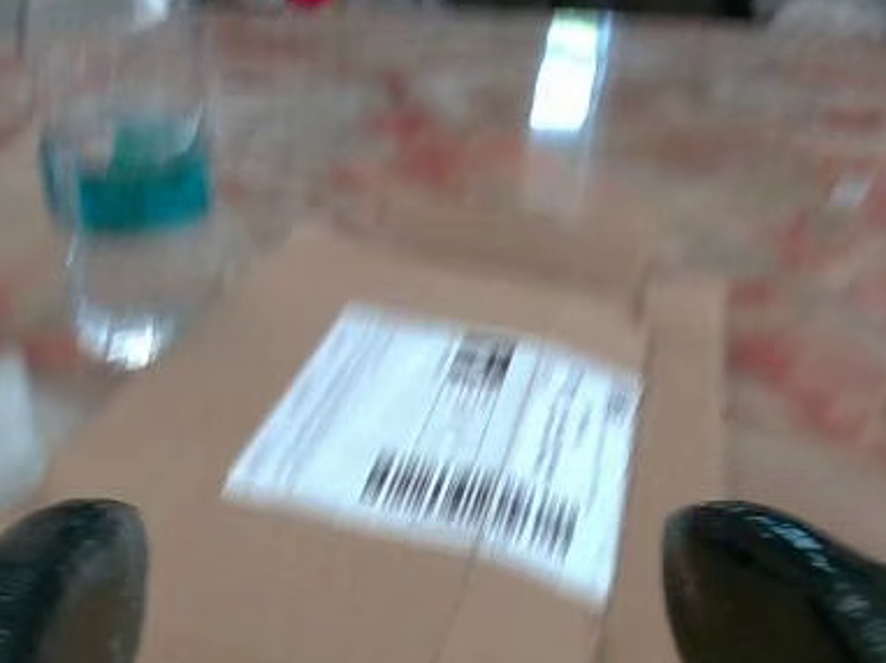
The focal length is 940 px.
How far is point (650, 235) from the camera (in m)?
0.461
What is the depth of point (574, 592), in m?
0.220
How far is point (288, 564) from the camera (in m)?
0.218
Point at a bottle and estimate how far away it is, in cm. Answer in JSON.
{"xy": [114, 54], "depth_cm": 26.7}
